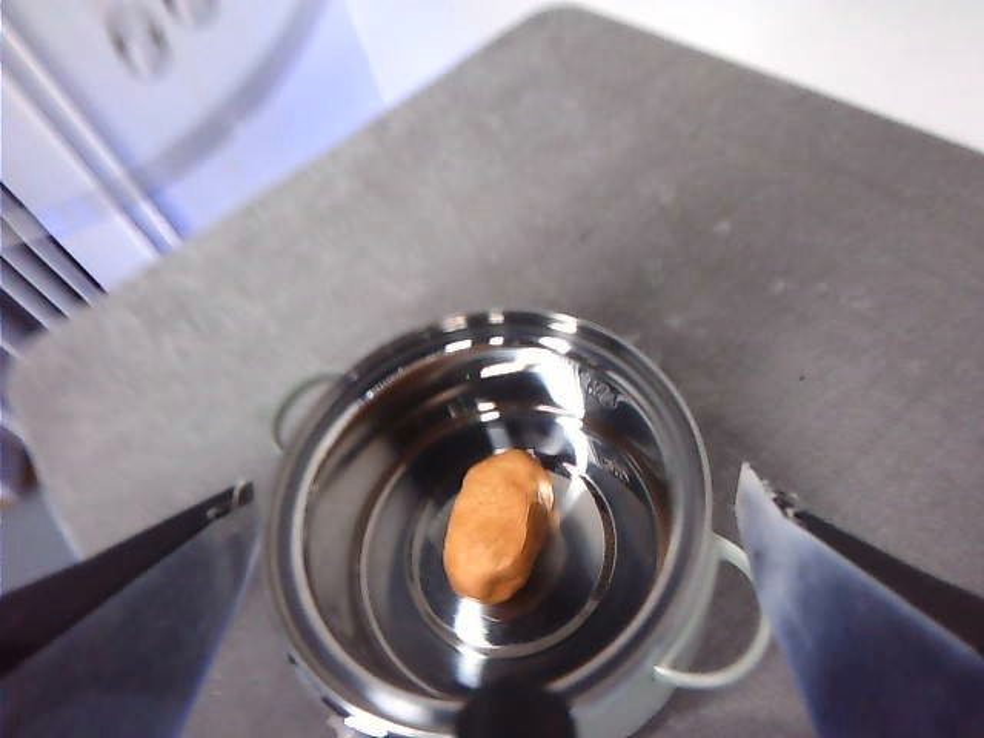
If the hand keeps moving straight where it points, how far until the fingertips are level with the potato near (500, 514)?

around 216 mm

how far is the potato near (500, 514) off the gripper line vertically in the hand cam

down by 145 mm

